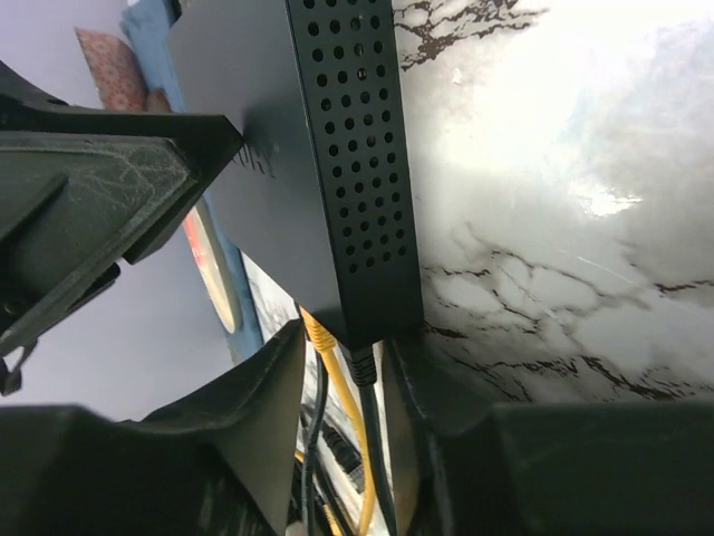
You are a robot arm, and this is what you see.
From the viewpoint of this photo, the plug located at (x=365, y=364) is 14.1 centimetres away.
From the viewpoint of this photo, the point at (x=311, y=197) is 10.9 centimetres away.
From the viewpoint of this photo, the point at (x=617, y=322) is 7.3 centimetres away.
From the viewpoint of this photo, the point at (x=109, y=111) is 15.9 centimetres away.
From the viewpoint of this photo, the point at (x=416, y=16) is 9.1 centimetres away.
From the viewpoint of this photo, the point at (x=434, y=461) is 4.9 centimetres away.
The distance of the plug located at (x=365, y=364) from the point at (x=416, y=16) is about 9.8 centimetres.
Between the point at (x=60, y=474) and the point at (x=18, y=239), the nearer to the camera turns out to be the point at (x=60, y=474).
